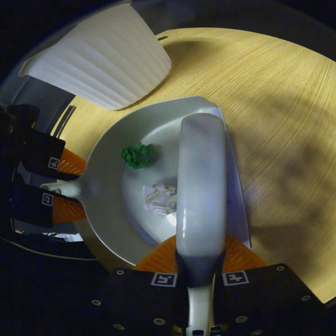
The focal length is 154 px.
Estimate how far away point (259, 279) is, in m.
0.059
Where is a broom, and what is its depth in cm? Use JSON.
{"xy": [200, 182], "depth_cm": 10.3}
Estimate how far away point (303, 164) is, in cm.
14.7
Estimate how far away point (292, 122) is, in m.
0.155
